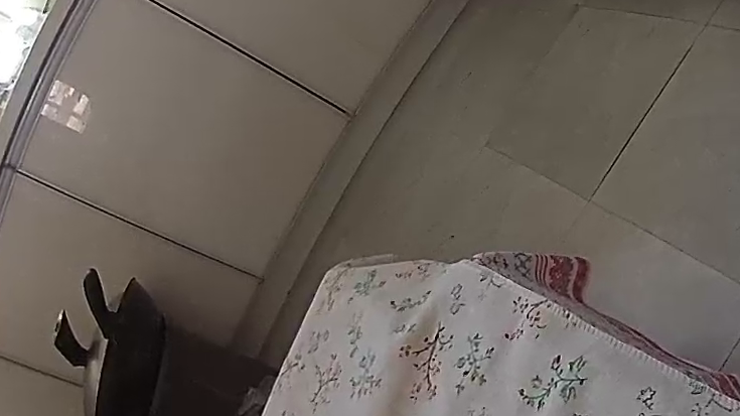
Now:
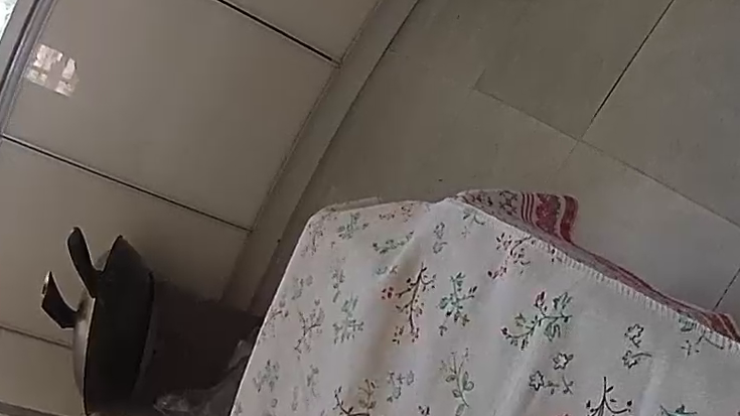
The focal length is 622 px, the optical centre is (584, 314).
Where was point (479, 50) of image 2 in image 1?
[491, 108]
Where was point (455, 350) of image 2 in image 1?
[472, 408]
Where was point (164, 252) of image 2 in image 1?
[176, 297]
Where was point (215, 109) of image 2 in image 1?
[230, 157]
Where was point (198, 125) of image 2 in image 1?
[212, 172]
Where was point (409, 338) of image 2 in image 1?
[426, 396]
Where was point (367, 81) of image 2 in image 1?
[380, 134]
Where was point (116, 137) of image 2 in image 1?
[131, 180]
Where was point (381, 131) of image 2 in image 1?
[392, 185]
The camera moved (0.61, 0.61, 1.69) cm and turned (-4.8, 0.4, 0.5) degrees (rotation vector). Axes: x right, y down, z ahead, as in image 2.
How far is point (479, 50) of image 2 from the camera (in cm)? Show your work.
Same point in image 1: (491, 108)
Lens distortion: too large to triangulate
Depth by eye ~ 97.4 cm
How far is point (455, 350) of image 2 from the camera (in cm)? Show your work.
Same point in image 1: (472, 408)
Lens distortion: small
Without the rotation = (472, 408) rotated by (4.8, -0.4, -0.5) degrees = (469, 356)
Parallax in x = 469 - 455 = 14 px
Pixels from centre = 469 - 584 = -115 px
Depth = (focal length * move right - pixels from centre * move ahead) / parallax = (622 * 0.61 - (-115) * 1.69) / 14 = (379.42 - (-194.35)) / 14 = 573.77 / 14 = 41.0 cm
